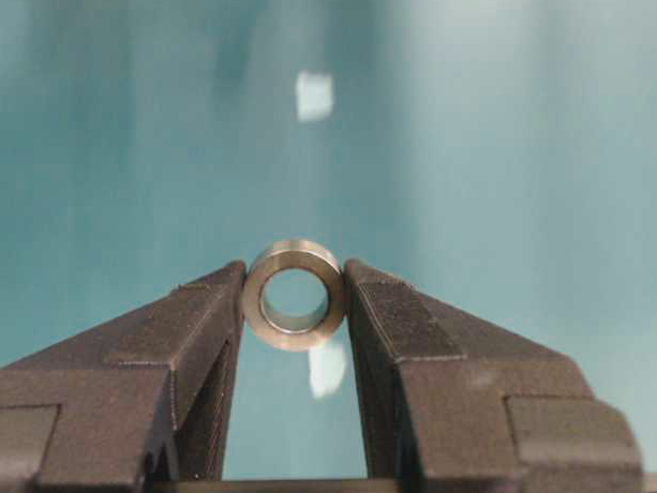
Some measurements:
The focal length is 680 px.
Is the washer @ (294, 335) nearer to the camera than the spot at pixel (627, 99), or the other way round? The nearer one is the washer @ (294, 335).
